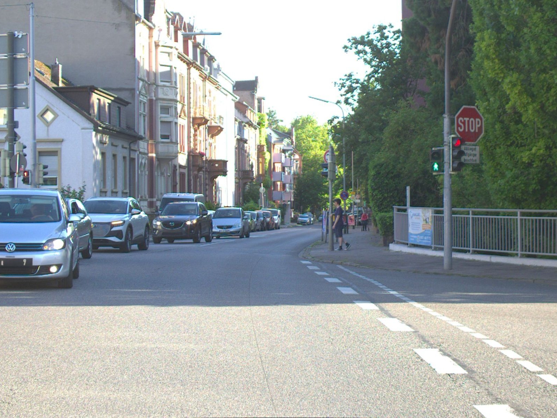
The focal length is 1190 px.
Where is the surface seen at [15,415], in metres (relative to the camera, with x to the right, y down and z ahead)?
(-1.75, 1.36, 7.94)

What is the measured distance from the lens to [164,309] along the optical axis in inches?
593

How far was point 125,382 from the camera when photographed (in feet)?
30.5

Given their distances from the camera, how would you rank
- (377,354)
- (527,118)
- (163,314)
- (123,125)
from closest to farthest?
(377,354) → (163,314) → (527,118) → (123,125)

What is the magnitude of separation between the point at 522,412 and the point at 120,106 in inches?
2431

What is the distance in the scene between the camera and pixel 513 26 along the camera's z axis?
85.4 ft

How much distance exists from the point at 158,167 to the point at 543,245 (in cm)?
4998

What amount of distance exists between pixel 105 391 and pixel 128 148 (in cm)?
6036

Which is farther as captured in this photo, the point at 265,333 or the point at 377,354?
the point at 265,333

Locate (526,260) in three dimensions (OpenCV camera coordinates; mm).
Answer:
(5946, 1216, 28625)

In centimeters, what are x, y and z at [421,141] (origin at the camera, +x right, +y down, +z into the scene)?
(531, -249, 4438)

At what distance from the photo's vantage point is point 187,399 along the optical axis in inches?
338

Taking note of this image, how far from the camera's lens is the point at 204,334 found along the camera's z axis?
40.8ft

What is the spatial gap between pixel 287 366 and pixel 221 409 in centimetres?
194

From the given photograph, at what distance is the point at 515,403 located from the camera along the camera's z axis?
27.9 ft

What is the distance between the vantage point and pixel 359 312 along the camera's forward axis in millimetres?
15044

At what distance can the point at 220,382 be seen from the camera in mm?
9327

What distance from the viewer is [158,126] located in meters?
77.9

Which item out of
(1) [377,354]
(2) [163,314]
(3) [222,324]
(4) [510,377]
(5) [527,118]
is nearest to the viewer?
(4) [510,377]

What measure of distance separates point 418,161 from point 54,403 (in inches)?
1424

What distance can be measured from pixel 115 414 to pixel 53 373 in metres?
1.91

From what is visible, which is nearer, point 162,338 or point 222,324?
point 162,338
